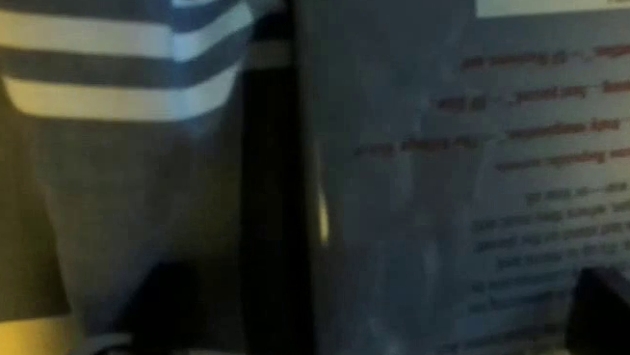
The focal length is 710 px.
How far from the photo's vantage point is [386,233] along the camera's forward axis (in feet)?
0.506

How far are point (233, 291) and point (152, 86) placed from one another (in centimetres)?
5.0

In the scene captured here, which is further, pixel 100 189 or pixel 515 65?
pixel 515 65

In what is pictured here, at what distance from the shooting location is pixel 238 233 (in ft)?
0.511

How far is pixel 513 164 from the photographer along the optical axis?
0.160 metres

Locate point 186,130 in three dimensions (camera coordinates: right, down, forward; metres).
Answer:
(-0.026, -0.009, 0.141)

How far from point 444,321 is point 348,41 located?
0.214 ft

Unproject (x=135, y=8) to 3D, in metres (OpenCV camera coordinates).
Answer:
(-0.033, -0.031, 0.130)

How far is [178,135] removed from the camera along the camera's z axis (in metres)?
0.140

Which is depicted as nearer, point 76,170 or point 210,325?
point 76,170

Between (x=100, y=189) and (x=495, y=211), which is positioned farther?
(x=495, y=211)

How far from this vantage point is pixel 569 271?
0.548 feet

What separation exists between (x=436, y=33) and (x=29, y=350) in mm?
110

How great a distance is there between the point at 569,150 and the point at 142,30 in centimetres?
9.6

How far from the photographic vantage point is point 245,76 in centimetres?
15.0

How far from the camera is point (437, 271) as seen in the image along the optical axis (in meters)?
0.158

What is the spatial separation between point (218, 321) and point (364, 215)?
0.132 feet

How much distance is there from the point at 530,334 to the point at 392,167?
5.2 cm

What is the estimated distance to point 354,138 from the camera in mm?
149

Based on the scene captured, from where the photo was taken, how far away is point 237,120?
151 millimetres

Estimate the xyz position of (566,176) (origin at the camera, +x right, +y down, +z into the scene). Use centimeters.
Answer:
(5.5, 0.0, 16.3)
